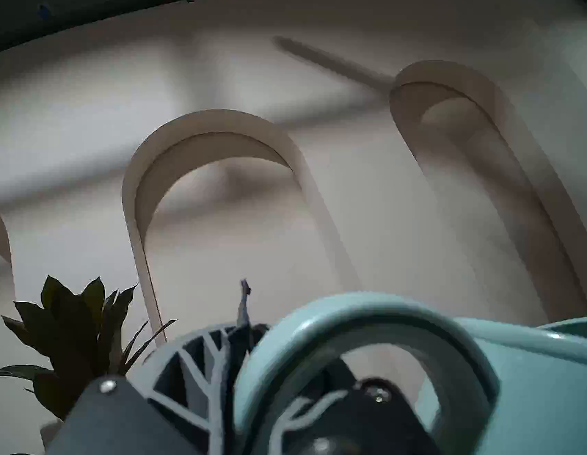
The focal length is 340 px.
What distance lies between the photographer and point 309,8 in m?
1.854

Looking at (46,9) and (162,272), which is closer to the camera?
(162,272)

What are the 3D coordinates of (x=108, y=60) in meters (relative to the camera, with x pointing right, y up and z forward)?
(-0.927, 0.858, 1.530)

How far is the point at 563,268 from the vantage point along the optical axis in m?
1.767

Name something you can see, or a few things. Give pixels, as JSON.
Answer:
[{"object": "handle", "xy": [365, 332]}]

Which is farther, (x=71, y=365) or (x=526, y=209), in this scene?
(x=526, y=209)

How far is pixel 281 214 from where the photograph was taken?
5.258 ft

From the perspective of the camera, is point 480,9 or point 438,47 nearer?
point 438,47

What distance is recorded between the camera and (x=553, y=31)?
2.743m

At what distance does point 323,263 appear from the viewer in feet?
5.084

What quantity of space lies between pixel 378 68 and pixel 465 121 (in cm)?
66.0

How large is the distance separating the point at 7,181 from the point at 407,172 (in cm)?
180.0

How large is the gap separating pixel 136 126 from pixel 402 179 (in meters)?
1.227

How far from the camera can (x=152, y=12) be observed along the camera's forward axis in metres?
1.685

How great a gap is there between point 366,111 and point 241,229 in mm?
834

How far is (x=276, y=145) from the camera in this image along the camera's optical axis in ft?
5.440

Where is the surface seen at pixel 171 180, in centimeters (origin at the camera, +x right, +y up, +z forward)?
(-59.0, 23.3, 157.2)

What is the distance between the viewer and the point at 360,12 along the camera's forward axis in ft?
6.266
